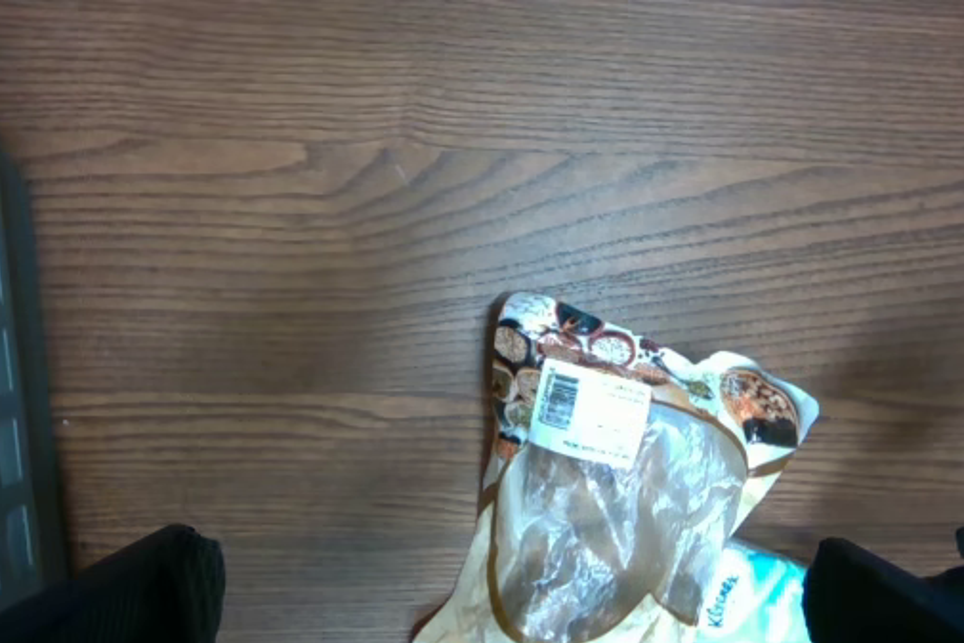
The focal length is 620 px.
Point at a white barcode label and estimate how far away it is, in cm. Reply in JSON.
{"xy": [592, 403], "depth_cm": 27.1}
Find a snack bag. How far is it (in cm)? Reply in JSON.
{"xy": [648, 439], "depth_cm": 27.1}
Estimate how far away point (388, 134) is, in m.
0.303
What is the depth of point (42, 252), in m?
0.289
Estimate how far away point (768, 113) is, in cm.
32.2
